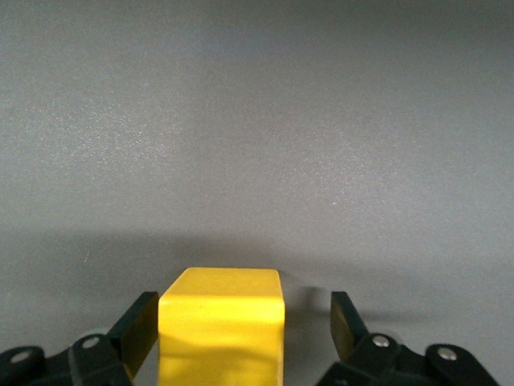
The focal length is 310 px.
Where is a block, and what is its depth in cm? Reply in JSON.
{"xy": [222, 315], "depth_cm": 11.7}
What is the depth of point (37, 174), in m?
0.17
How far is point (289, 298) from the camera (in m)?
0.17
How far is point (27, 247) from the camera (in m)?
0.17
